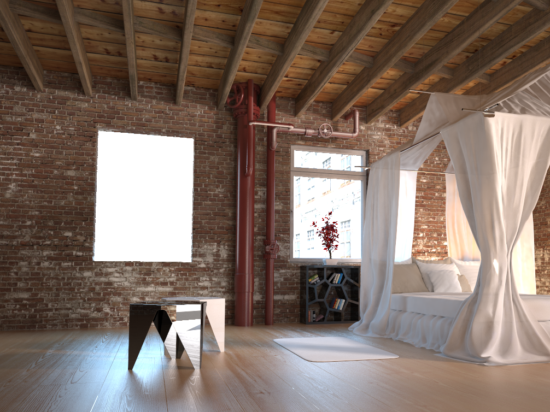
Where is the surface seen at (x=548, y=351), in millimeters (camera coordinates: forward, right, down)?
(3725, 2221, 1171)

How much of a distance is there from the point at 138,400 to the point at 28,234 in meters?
4.42

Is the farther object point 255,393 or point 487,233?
point 487,233

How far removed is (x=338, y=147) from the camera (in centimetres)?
762

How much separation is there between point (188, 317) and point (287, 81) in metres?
4.27

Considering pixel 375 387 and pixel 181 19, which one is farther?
pixel 181 19

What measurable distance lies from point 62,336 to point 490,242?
4.61m

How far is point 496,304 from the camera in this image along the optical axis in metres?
3.80

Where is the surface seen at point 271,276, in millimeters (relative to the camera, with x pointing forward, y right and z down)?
(6751, -46, 991)

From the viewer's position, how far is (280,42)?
588 cm

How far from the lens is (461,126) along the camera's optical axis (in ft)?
14.3

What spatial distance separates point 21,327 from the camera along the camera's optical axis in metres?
6.13

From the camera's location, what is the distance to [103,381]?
3.17m

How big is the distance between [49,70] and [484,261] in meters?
5.86

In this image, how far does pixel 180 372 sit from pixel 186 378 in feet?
0.78

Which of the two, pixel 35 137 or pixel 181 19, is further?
pixel 35 137

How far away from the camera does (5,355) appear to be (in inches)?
166

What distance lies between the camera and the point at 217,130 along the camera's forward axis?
7102mm

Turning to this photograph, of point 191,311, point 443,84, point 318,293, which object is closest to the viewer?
point 191,311

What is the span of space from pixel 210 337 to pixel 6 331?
2621 millimetres

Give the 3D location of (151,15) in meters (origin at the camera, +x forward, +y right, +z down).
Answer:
(5.39, -1.32, -2.01)

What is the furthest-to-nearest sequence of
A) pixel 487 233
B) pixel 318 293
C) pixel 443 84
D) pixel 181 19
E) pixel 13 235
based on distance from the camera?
pixel 318 293, pixel 443 84, pixel 13 235, pixel 181 19, pixel 487 233

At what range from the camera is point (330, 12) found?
5289 mm
